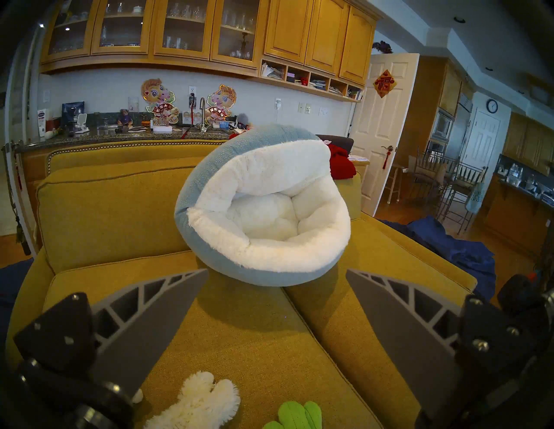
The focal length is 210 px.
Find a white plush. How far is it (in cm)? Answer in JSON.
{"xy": [272, 210], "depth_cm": 63.8}
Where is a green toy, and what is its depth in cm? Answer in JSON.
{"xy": [295, 416], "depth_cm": 25.1}
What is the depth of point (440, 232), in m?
2.388
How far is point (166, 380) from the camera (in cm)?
28.7
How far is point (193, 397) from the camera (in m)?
0.243
